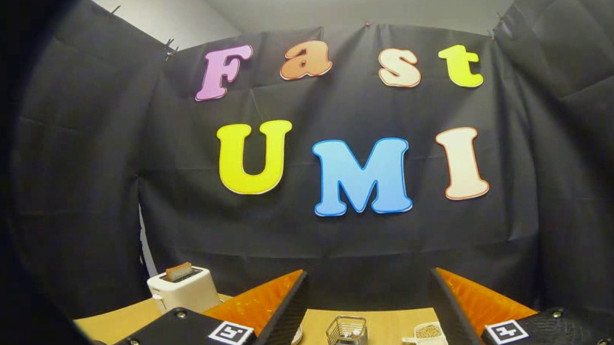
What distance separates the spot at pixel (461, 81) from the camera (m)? approximately 0.784m
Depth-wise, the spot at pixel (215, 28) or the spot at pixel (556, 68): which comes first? the spot at pixel (556, 68)
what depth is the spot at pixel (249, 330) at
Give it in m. approximately 0.077m
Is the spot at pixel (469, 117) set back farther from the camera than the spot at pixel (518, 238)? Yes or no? yes
